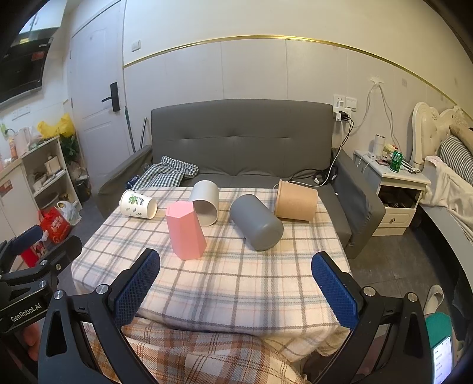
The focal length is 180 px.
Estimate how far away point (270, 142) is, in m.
0.997
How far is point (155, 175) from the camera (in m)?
0.983
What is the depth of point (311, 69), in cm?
82.7
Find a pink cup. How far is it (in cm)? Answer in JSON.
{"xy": [188, 240], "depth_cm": 29.8}
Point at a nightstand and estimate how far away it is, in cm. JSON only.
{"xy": [390, 184], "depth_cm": 72.8}
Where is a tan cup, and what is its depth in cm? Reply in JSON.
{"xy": [296, 201], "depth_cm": 36.3}
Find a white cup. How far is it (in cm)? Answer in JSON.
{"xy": [135, 204], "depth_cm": 39.5}
